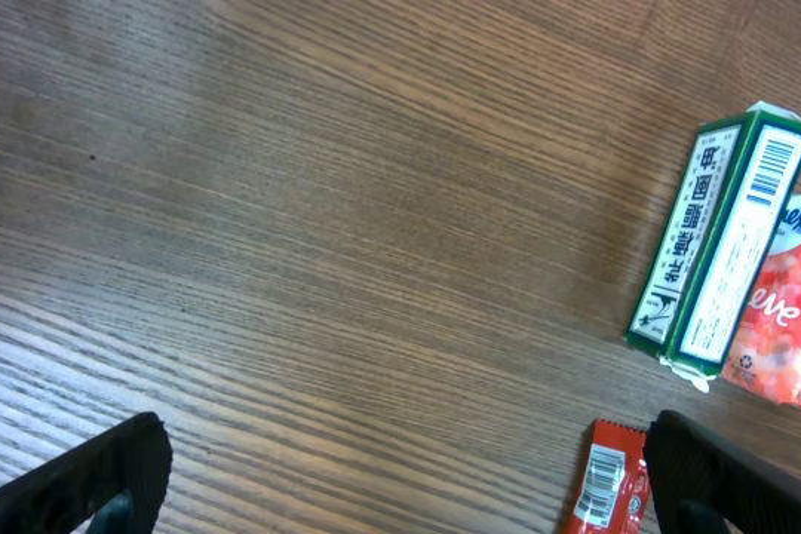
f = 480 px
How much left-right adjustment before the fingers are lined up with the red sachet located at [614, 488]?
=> Right 88 mm
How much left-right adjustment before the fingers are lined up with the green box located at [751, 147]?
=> Right 119 mm
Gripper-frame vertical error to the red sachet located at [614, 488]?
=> Down 102 mm
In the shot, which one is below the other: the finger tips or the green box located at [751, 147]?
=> The finger tips
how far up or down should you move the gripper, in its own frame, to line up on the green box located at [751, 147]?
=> Up 37 mm
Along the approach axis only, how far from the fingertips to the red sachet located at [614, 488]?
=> Approximately 71 mm
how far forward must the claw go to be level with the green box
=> Approximately 97 mm
